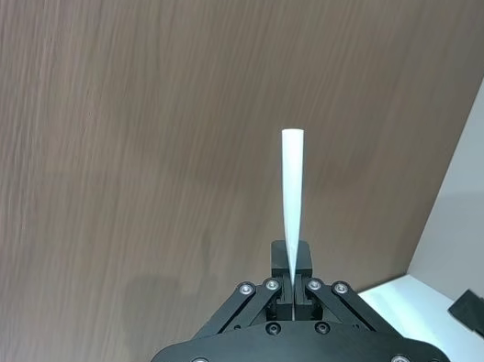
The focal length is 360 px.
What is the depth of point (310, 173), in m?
0.430
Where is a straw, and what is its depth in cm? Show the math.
Position in the image: (292, 198)
Edges: (292, 128), (292, 294)
Apparent span = 294 - 128 = 166 px
Real span ~ 7.3 cm
Depth = focal length * real span / apparent span = 360 * 7.3 / 166 = 15.8 cm
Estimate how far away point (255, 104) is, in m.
0.339
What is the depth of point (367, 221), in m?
0.572
